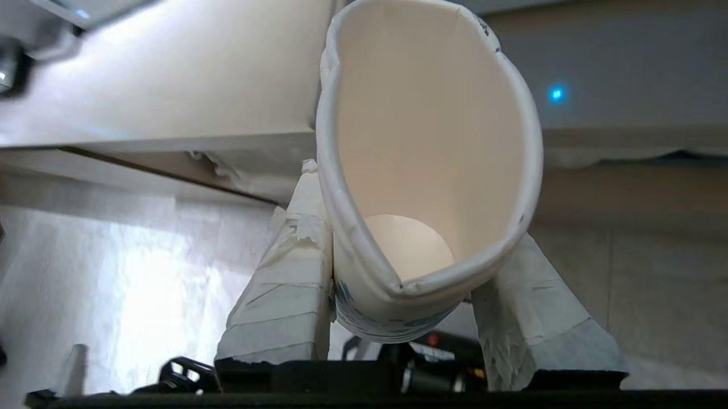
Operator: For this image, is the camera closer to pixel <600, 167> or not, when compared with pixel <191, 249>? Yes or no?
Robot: Yes.
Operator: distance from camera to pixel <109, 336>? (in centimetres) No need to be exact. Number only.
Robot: 220
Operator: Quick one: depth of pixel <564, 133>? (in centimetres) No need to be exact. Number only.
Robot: 36
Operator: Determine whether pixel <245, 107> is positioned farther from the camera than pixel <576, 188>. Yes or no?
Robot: No.
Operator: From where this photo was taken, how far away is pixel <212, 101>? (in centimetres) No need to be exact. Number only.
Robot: 63
